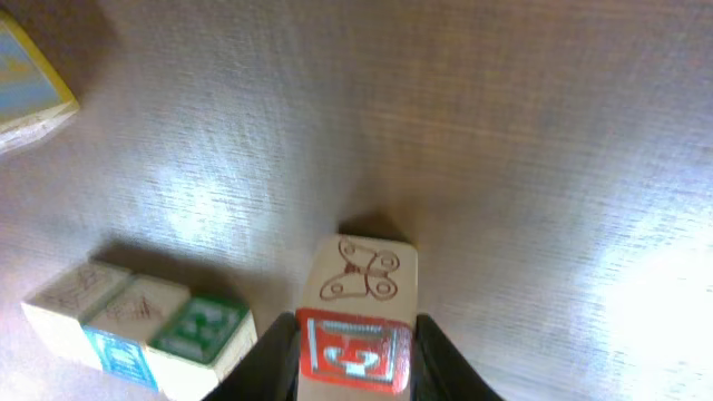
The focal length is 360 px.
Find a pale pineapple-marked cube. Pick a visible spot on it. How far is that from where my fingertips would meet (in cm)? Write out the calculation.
Where the fingertips would meet: at (352, 332), depth ≈ 9.5 cm
Pale pineapple-marked cube: at (62, 304), depth ≈ 14.8 cm
Ahead = object depth - fingertip depth = 14.8 - 9.5 = 5.3 cm
Right of the fingertips ≈ -12.0 cm
Down from the fingertips ≈ 0.9 cm
Total distance = √(ahead² + right² + down²) = √(5.3² + (-12.0)² + 0.9²) = 13.1 cm
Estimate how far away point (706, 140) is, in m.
0.075
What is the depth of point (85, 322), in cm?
14.2
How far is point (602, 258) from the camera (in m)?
0.094
